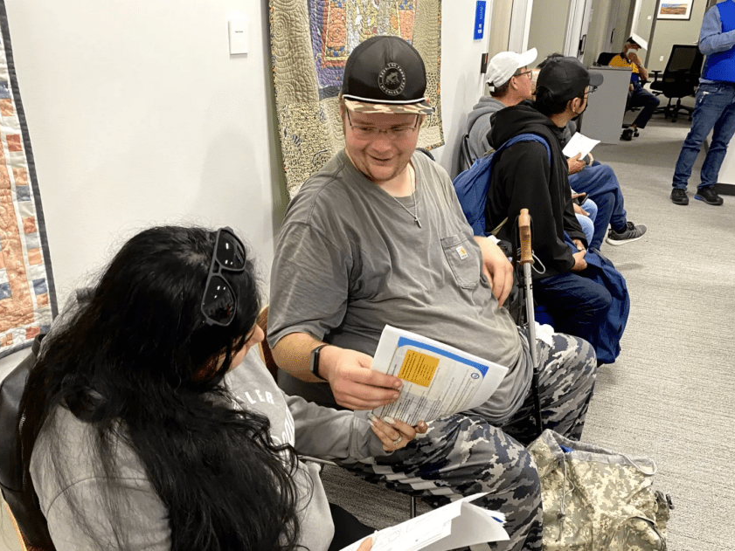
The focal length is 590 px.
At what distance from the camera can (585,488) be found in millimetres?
1531

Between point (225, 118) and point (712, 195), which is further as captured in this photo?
point (712, 195)

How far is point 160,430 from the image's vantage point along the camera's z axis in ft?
2.59

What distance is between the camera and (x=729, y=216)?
462cm

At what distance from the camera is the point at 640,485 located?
4.96 feet

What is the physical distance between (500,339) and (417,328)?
254mm

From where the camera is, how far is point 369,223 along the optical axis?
1399 mm

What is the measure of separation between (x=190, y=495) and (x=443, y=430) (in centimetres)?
69

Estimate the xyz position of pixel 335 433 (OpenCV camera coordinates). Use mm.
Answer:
(-70, 342, 1278)

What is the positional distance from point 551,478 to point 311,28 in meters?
1.50

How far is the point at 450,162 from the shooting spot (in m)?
3.57

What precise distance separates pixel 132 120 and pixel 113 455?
836 mm

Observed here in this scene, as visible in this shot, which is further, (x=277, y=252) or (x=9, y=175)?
(x=277, y=252)

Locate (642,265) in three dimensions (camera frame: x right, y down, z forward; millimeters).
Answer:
(1719, -65, 3702)

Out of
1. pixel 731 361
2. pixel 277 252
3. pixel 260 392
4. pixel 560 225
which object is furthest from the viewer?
pixel 731 361

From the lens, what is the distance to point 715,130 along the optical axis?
4858mm

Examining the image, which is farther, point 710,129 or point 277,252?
point 710,129

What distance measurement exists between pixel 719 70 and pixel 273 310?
14.8ft

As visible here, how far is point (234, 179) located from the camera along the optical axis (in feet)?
5.69

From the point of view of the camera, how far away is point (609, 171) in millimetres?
3349

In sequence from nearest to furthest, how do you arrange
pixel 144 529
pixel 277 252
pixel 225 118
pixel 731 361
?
pixel 144 529, pixel 277 252, pixel 225 118, pixel 731 361

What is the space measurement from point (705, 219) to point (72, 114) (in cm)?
465

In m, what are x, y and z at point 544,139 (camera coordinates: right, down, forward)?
(0.62, -0.48, 2.07)
